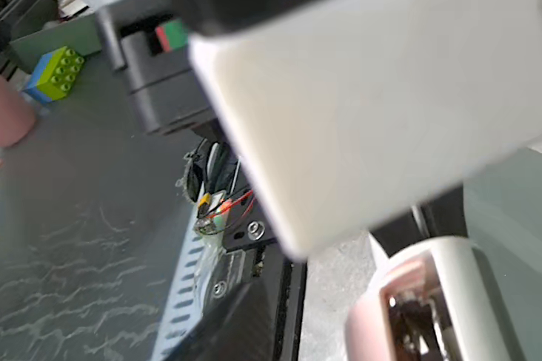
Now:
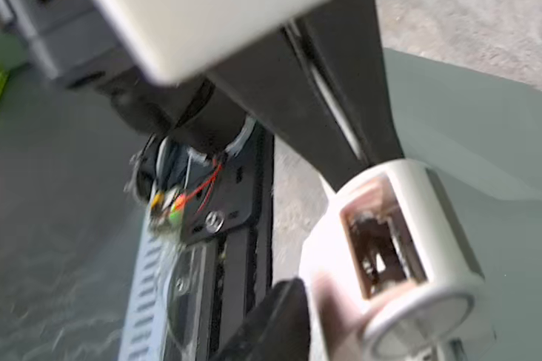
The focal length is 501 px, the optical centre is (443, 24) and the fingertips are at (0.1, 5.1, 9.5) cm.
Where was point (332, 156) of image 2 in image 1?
[390, 226]
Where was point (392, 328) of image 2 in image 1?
out of view
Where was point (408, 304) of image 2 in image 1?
out of view
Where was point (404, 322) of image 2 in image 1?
out of view
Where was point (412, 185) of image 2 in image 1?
[458, 271]
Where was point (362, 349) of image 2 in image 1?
out of view
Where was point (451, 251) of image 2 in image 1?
[497, 350]
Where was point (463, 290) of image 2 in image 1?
out of view
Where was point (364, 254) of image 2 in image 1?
[404, 333]
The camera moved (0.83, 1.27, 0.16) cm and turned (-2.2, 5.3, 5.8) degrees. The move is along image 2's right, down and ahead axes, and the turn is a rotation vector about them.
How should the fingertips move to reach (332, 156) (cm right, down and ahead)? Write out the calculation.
In image 1: (390, 226)
Lens distortion: small, but non-square pixels can throw off triangulation
Estimated depth ~ 13.3 cm
Right of the camera ~ -2.9 cm
Down from the camera ~ 3.3 cm
From the fingertips = (right, down, depth) - fingertips = (-2.9, 3.3, 13.3) - (0.1, 5.1, 9.5) = (-3.0, -1.8, 3.8) cm
Between the fingers? no
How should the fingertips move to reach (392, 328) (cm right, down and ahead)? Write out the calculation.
In image 1: out of view, so can't triangulate
Estimated depth ~ 9.7 cm
Right of the camera ~ -1.0 cm
Down from the camera ~ 5.5 cm
From the fingertips = (right, down, depth) - fingertips = (-1.0, 5.5, 9.7) - (0.1, 5.1, 9.5) = (-1.1, 0.4, 0.2) cm
Between the fingers? yes
